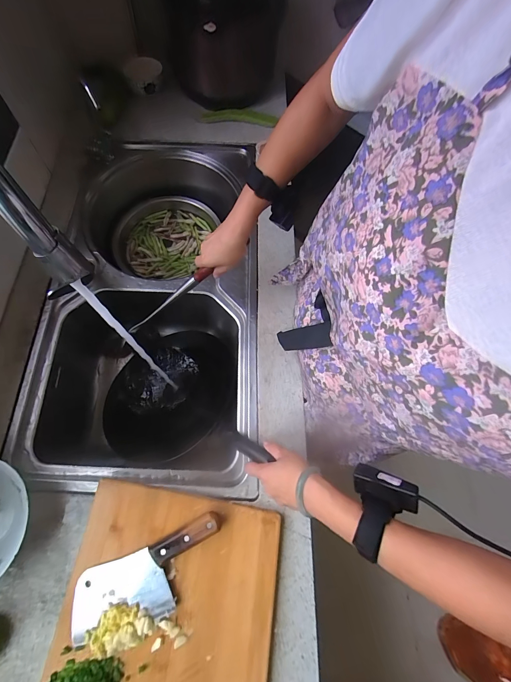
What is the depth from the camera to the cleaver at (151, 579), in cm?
41.3
